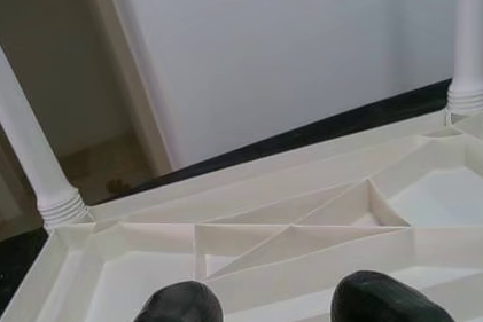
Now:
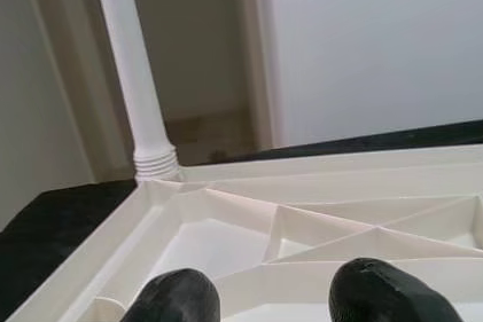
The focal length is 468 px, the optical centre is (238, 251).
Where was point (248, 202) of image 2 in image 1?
[165, 227]
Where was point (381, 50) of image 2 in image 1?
[252, 62]
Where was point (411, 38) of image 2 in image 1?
[276, 46]
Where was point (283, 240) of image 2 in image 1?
[208, 256]
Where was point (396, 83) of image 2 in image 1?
[272, 89]
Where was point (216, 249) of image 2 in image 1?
[145, 279]
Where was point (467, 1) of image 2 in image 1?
[317, 7]
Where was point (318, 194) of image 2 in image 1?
[228, 206]
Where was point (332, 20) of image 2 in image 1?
[201, 40]
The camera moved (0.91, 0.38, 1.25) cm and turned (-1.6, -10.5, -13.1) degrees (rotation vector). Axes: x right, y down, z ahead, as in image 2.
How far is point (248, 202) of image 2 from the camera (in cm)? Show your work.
Same point in image 1: (165, 227)
Lens distortion: small
Without the rotation = (165, 227) rotated by (1.6, 10.5, 13.1) degrees = (259, 208)
Disparity in x = 259 - 248 = 11 px
Pixels from centre = 259 - 238 = 21 px
Depth = (focal length * move right - pixels from centre * move ahead) / disparity = (468 * 0.91 - 21 * 1.25) / 11 = (425.88 - 26.25) / 11 = 399.63 / 11 = 36.3 cm
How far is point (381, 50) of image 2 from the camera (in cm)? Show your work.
Same point in image 1: (252, 62)
Lens distortion: small
Without the rotation = (252, 62) rotated by (1.6, 10.5, 13.1) degrees = (386, 59)
Disparity in y = 59 - 50 = 9 px, too small to triangulate
Depth by eye: about 50.9 cm
